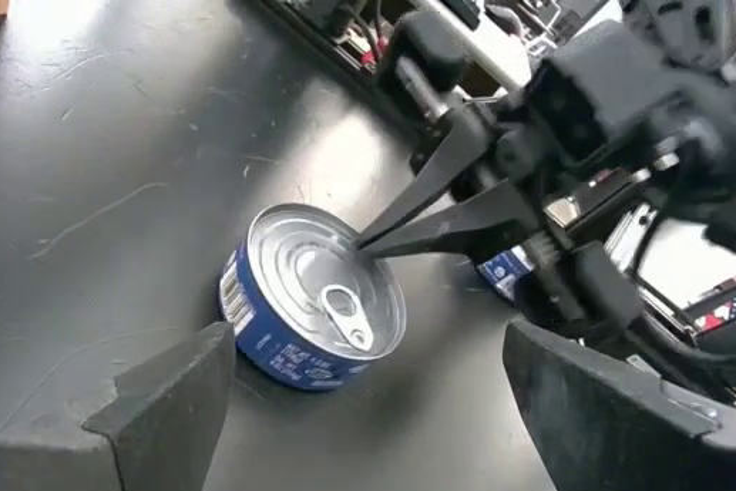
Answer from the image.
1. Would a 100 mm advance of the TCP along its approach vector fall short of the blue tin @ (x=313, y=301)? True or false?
false
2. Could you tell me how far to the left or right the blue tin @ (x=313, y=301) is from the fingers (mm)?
left by 17
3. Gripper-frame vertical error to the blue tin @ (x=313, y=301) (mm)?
down by 27
